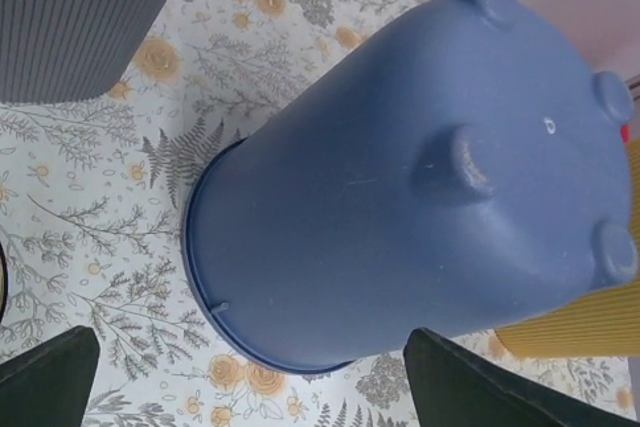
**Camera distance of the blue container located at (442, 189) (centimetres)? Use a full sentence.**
The distance from the camera to the blue container located at (442, 189) is 24.2 centimetres.

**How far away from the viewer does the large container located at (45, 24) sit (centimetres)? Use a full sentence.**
From the lens, the large container located at (45, 24) is about 32.3 centimetres away.

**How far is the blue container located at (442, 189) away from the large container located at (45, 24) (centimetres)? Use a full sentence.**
distance from the blue container located at (442, 189) to the large container located at (45, 24) is roughly 26.5 centimetres

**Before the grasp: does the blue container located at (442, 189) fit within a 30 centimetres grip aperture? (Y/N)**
Y.

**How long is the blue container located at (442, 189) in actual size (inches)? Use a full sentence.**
The estimate for the length of the blue container located at (442, 189) is 13.5 inches.

